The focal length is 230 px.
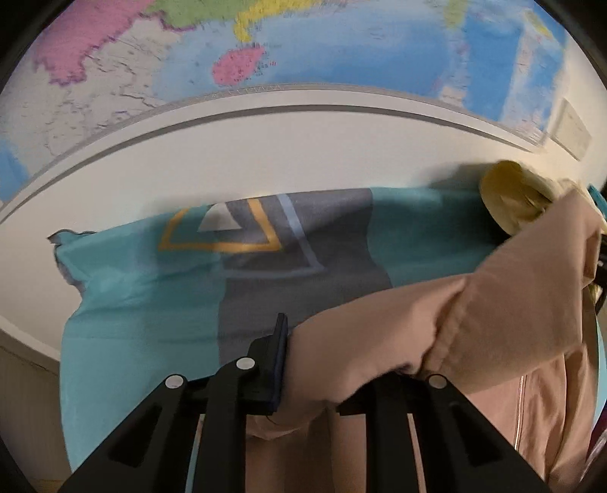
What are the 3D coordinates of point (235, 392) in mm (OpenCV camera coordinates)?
(-22, 41, 63)

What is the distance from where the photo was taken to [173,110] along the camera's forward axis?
133mm

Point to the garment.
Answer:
[512,303]

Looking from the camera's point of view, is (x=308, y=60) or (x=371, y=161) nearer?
(x=308, y=60)

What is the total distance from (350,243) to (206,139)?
18.4cm

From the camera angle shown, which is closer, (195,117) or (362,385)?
(362,385)

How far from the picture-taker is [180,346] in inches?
7.39

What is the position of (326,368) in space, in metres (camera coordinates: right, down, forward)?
(0.007, 0.037, 0.075)

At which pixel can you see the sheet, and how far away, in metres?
[132, 303], 0.210 metres

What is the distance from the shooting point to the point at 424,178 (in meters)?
0.25

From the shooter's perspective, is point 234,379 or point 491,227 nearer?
point 234,379

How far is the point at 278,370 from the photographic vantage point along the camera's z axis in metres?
0.08

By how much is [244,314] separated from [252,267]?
5.2 cm

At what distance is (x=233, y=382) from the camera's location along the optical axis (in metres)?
0.07

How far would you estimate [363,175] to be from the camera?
0.23 meters

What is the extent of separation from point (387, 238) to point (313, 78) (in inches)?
7.51

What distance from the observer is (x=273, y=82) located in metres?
0.14

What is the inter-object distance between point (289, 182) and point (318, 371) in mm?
190

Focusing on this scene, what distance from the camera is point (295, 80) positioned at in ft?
0.46
